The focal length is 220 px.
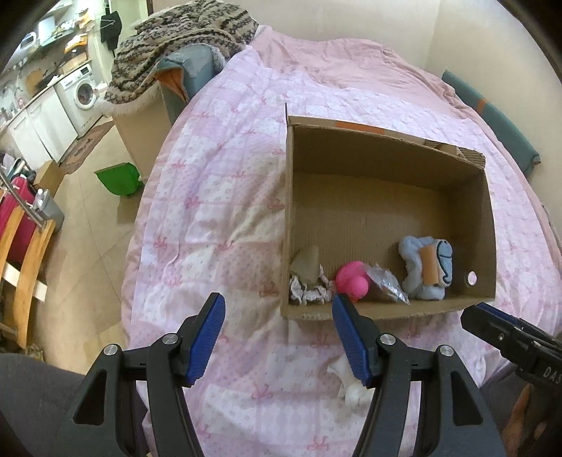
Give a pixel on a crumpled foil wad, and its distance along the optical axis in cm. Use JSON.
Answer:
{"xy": [309, 292], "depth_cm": 22.7}

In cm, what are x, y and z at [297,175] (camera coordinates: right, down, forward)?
(2.6, -8.9, 29.2)

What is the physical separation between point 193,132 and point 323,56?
111.7 centimetres

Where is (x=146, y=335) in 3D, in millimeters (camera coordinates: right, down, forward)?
(-161, 117, 209)

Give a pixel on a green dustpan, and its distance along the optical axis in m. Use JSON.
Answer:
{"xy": [118, 178], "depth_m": 0.813}

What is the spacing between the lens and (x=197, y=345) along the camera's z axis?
0.243ft

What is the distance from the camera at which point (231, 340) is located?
0.22 meters

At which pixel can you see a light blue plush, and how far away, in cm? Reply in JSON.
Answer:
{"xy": [412, 270], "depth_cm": 24.2}

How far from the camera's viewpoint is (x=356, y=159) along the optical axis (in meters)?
0.24

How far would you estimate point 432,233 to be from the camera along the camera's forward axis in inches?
10.88

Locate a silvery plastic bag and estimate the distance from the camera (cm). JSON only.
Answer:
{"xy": [386, 287], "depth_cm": 22.4}

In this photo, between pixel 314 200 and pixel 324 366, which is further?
pixel 314 200

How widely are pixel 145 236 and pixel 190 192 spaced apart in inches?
3.88

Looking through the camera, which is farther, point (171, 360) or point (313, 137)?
point (313, 137)

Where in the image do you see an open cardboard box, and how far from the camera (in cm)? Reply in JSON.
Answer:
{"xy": [386, 197], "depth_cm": 28.6}

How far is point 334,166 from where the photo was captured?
0.27m

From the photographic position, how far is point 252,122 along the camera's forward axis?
0.42 meters

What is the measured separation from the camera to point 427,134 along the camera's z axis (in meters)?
0.50

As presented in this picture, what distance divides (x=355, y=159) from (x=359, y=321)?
0.708ft

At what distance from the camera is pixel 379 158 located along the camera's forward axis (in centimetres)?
23.3

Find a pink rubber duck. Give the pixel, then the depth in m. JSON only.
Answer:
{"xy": [351, 281], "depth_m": 0.236}

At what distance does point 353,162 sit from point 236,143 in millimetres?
237

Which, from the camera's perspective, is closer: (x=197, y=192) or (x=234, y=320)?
(x=234, y=320)
